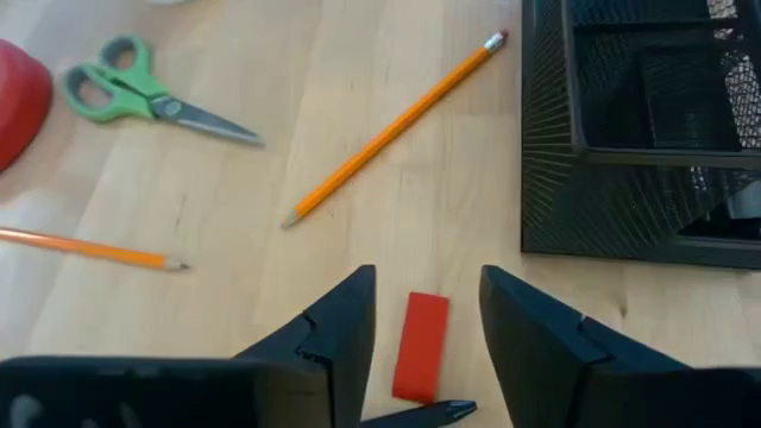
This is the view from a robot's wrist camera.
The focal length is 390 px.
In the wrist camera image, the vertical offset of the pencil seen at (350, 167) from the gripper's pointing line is 0.004 meters up.
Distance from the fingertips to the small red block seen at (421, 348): 0.089 meters.
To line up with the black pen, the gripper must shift right.
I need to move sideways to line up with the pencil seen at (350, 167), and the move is 0.031 meters left.
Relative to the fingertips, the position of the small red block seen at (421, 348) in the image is lower.
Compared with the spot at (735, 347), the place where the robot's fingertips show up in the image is higher.
